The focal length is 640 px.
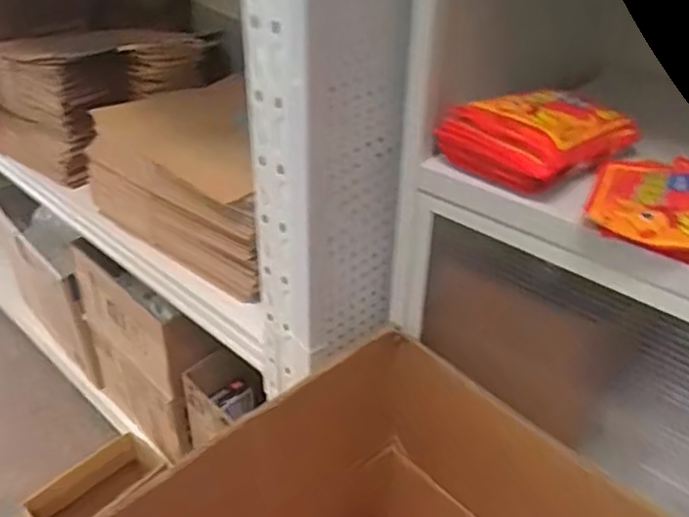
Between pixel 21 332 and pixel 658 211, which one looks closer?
pixel 658 211

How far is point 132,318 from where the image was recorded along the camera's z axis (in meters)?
1.053

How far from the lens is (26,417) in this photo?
57.40 inches

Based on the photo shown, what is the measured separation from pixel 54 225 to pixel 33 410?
17.60 inches

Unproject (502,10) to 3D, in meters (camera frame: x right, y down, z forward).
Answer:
(0.158, -0.250, 0.645)

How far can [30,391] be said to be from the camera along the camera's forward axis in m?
1.493

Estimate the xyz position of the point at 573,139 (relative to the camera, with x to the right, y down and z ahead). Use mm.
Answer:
(184, -95, 515)

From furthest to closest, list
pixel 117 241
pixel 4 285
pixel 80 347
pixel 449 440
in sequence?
pixel 4 285 → pixel 80 347 → pixel 117 241 → pixel 449 440

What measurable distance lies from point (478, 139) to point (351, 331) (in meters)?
0.259

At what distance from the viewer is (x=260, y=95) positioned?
52.9 centimetres

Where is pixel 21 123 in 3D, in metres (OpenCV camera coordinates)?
(-0.515, -0.216, 1.025)

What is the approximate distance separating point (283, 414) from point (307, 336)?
8.5cm

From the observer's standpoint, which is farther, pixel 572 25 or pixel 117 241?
pixel 117 241

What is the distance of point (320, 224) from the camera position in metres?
0.576

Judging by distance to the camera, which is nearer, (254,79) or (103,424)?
(254,79)

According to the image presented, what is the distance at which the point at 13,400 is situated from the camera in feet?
4.858

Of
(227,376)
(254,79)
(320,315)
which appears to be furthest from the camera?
(227,376)

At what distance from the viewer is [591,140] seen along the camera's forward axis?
0.532 meters

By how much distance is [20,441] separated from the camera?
144.9 centimetres

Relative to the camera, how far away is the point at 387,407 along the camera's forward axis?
0.721 metres

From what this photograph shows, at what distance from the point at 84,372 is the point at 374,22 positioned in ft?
3.580

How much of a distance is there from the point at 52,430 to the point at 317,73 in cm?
125.5

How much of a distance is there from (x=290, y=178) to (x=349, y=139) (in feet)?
0.207
